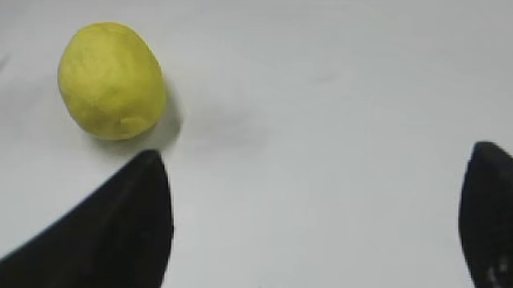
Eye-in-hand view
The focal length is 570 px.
Is the gripper to the right or left of the lemon in the image? Return JSON. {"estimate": "right"}
Does a forward translation of 9 centimeters carry the gripper's fingertips past the point level with the lemon? Return JSON. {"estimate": false}
